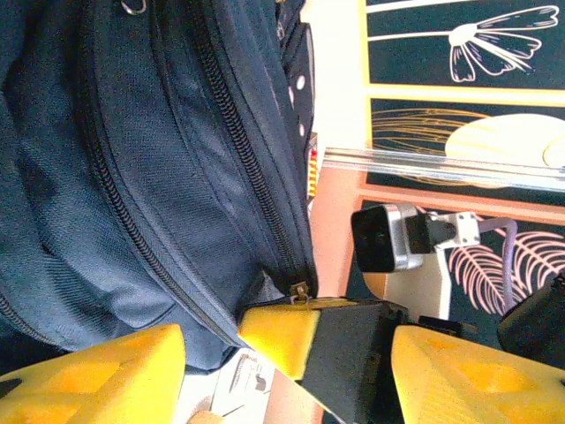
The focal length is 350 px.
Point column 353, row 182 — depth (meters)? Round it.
0.90

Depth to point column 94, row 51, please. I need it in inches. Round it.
5

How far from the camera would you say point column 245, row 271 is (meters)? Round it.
0.19

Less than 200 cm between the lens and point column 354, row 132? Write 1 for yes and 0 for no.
1

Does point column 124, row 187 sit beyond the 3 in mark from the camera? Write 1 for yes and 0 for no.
1

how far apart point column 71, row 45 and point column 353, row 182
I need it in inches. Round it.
32

